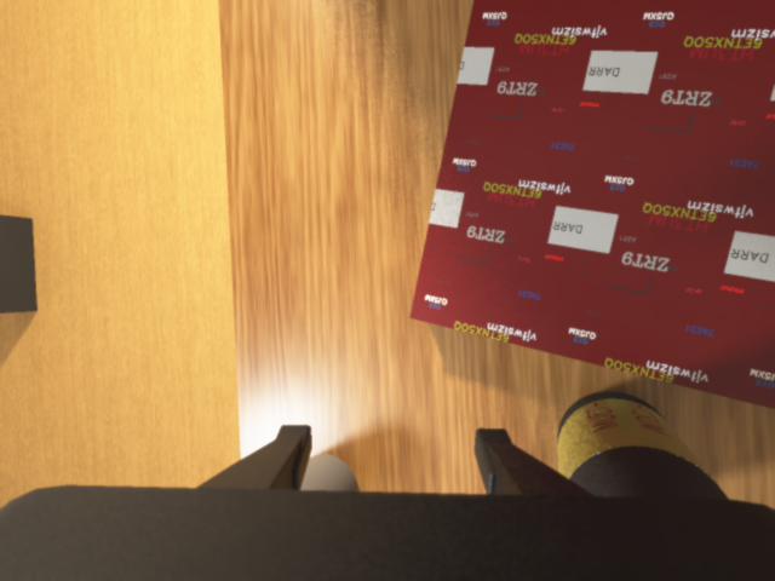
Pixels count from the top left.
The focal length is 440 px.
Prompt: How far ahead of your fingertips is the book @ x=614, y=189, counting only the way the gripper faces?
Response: 90mm

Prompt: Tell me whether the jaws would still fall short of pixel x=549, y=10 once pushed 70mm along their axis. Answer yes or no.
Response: yes

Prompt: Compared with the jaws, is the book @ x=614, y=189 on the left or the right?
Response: right

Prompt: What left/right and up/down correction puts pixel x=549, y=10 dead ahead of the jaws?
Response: 70mm right / 142mm up

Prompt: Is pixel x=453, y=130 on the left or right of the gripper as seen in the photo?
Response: right

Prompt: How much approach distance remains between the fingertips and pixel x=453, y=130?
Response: 121mm

